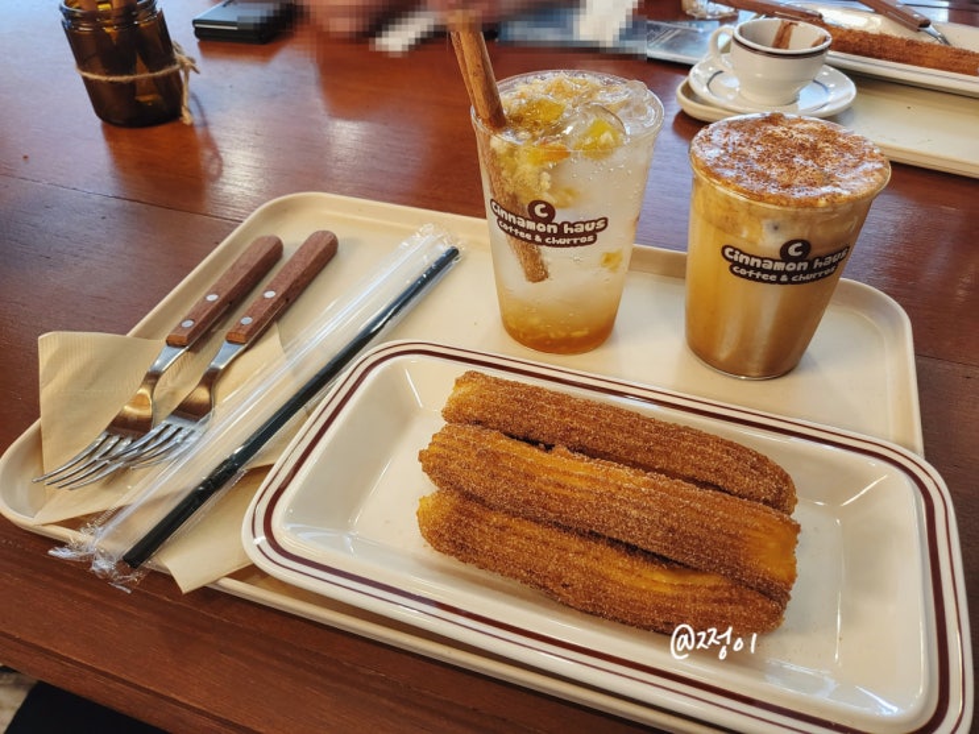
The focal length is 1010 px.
(1) Guess how far the cinnamon stick in drink at (494,121) is from the lens. (in cm) No need to be exact.
Solution: 43
(2) Guess how far the fork at (167,356) is from the lens. (in cm) No need to be exact.
Solution: 49
(3) Guess how far the black straw at (278,418) is from the lens. (in cm) No need to be exact.
Solution: 45
